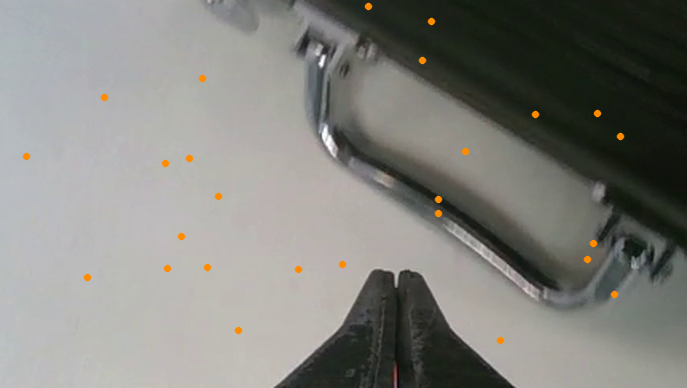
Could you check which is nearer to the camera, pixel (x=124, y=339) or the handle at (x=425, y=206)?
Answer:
The handle at (x=425, y=206).
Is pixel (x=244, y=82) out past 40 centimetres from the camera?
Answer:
No.
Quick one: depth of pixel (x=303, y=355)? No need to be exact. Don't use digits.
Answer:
Twenty-three centimetres.
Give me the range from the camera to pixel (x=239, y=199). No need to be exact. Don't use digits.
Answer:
Twenty-four centimetres.
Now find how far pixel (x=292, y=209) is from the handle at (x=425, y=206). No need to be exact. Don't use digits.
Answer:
Five centimetres.
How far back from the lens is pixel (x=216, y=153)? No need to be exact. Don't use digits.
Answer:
Twenty-five centimetres.
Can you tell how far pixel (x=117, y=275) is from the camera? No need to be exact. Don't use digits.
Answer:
Twenty-six centimetres.
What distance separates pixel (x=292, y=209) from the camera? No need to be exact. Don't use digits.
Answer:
Twenty-four centimetres.
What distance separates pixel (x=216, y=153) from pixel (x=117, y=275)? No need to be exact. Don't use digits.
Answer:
Six centimetres.
